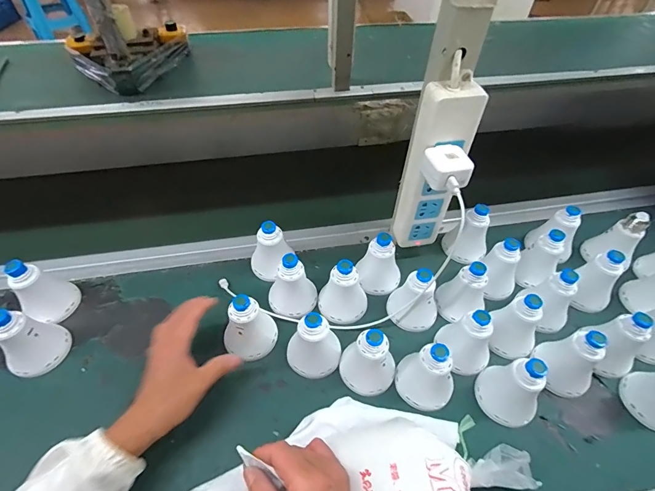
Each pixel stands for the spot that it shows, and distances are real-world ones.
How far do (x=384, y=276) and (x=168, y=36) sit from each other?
0.888 metres

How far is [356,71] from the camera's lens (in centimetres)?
125.2

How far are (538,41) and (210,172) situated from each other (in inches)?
53.31

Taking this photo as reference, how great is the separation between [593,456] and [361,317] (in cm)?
28.3

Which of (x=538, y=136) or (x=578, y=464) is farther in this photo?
(x=538, y=136)

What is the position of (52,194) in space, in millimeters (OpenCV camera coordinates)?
(-486, -90, 644)

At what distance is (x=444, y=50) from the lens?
0.352 metres

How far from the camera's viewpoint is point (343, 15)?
0.780 meters

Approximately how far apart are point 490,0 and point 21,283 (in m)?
0.580

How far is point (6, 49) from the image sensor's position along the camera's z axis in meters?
0.993

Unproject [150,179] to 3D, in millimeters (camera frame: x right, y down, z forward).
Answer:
(-316, -117, 652)

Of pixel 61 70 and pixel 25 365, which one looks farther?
pixel 61 70

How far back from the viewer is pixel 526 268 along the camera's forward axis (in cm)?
51.6

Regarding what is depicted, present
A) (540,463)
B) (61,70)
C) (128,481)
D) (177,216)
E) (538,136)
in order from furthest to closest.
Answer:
(61,70) → (538,136) → (177,216) → (540,463) → (128,481)

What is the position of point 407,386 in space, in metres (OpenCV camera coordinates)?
(0.090, 0.159, 0.410)

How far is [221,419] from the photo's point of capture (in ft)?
1.324

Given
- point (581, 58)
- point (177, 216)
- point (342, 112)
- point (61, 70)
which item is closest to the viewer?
point (177, 216)

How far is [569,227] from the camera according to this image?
0.524 metres

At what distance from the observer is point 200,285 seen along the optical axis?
0.507 m

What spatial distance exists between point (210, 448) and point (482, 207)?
448 millimetres

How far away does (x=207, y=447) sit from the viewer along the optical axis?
0.389m

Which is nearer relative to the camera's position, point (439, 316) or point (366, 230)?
point (439, 316)

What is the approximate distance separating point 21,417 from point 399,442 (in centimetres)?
41.2
